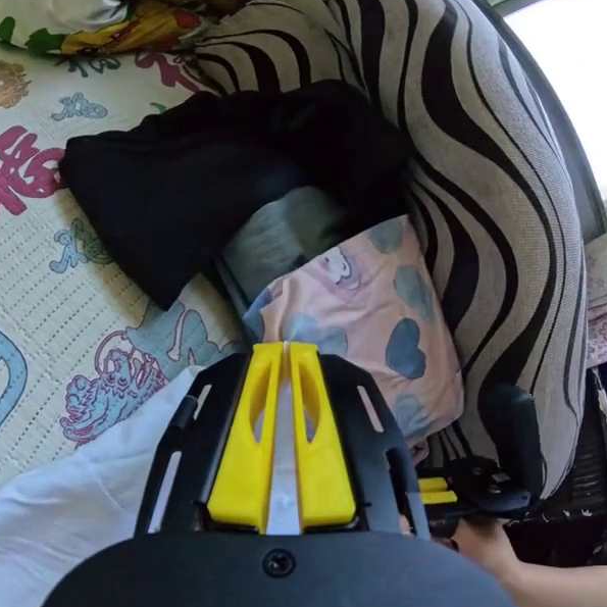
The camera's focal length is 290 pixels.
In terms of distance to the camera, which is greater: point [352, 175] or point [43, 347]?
Point [352, 175].
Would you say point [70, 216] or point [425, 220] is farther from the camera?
Point [425, 220].
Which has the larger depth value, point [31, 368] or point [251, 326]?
Point [251, 326].
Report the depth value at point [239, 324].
273 millimetres.
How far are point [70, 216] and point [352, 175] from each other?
264 millimetres.
